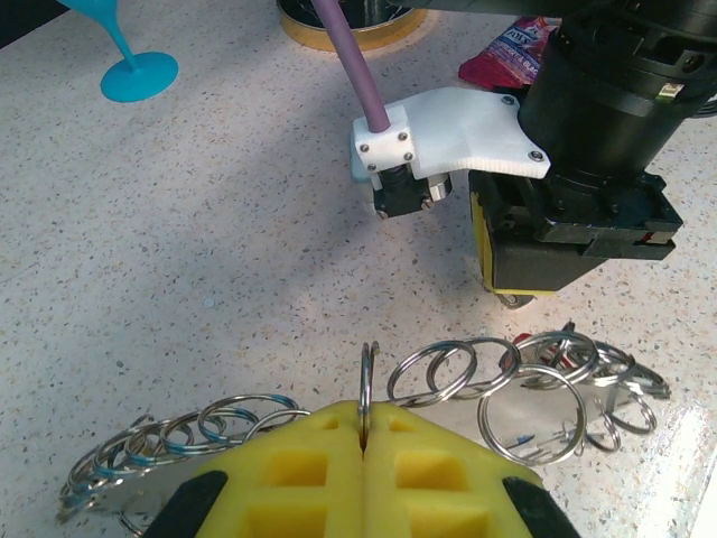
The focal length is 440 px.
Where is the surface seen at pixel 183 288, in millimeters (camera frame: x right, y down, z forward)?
(-118, 14, 292)

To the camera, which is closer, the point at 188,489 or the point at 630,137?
the point at 188,489

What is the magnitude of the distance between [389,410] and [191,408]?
0.202 metres

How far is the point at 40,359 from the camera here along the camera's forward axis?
10.77 inches

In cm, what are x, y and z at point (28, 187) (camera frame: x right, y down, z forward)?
(-27.0, -6.6, 35.3)

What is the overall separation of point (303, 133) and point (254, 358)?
0.192m

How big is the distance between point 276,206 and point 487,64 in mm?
212

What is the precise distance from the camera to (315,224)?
31.1 cm

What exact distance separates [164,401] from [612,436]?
247 millimetres

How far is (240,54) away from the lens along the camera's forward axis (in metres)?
0.425

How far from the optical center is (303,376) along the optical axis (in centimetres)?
25.5

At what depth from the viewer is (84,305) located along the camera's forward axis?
0.956ft

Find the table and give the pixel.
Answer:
(224,223)

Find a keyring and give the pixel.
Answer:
(560,356)

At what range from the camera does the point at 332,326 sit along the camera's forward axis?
0.270 m

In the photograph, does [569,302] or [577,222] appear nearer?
[577,222]

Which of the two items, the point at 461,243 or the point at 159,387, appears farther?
the point at 461,243

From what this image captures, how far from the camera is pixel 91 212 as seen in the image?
1.095 feet

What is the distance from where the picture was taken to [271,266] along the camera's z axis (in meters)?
0.296
